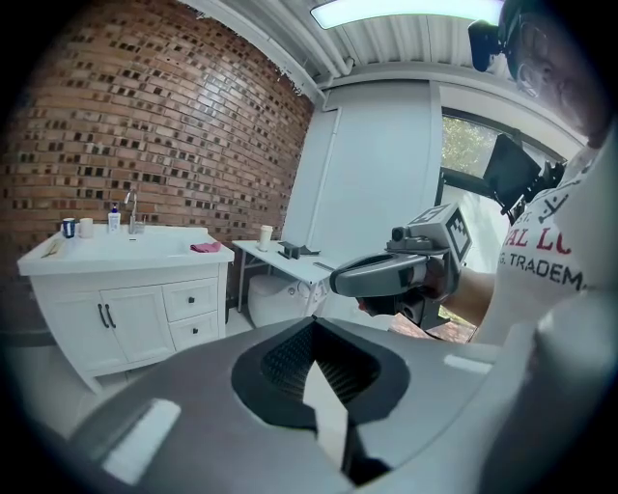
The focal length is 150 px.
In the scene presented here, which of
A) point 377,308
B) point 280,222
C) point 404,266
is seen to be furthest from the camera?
point 280,222

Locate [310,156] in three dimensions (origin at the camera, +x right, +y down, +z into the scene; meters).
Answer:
(-0.006, -1.220, 1.854)

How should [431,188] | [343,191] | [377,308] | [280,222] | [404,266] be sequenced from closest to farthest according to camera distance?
[404,266] < [377,308] < [431,188] < [343,191] < [280,222]

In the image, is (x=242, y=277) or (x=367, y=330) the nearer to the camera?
(x=367, y=330)

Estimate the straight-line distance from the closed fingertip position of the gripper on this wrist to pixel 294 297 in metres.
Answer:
0.94

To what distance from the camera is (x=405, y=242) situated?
17.7 centimetres

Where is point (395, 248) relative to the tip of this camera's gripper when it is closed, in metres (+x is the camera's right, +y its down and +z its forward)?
(0.111, -0.047, 0.078)

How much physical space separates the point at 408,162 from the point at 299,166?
1.40m

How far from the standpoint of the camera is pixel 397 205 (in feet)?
4.32

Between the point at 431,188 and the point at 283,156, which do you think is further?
the point at 283,156

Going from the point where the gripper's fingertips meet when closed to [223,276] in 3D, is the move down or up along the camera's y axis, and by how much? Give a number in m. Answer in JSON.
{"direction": "down", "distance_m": 0.147}

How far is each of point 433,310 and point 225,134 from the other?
1741 mm

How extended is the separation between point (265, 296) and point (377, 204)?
1387mm

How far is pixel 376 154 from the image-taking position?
4.648 feet

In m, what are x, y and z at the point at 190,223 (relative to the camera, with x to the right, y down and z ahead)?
(-1.038, -0.179, 1.044)

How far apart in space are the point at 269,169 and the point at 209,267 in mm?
1374

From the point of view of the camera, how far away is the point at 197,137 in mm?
871

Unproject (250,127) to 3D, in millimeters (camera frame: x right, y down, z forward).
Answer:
(-641, -1239, 1240)

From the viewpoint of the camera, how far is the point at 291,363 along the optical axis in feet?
0.24

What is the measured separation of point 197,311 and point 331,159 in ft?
6.61

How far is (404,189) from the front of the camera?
127.8 cm

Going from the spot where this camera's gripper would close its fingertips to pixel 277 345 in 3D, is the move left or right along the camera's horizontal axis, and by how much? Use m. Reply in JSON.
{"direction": "left", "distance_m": 0.025}

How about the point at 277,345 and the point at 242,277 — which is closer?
the point at 277,345

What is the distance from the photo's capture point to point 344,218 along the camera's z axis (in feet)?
5.21

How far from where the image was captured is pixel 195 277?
65.8cm

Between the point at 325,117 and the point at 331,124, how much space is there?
22.1 cm

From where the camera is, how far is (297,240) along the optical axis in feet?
6.13
